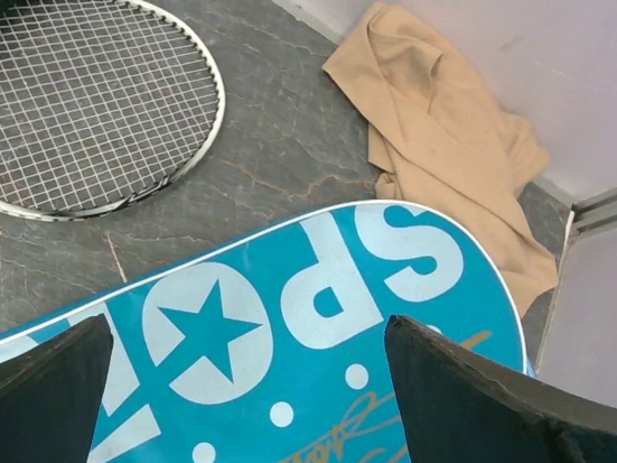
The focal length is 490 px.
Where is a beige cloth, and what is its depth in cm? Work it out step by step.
Position in the image: (455, 150)
Opposite edges: (340, 44), (555, 263)
Size in pixels = √((555 - 340)² + (263 - 44)²) = 307 px
Physical size ≈ 29.6 cm
Depth = focal length × physical size / size in pixels = 490 × 29.6 / 307 = 47.2 cm
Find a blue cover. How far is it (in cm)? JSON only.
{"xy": [250, 447], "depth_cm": 33.8}
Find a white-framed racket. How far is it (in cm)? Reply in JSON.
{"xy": [62, 120], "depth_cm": 38.2}
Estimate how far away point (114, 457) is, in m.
0.317
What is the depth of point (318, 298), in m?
0.380
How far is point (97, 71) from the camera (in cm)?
40.1
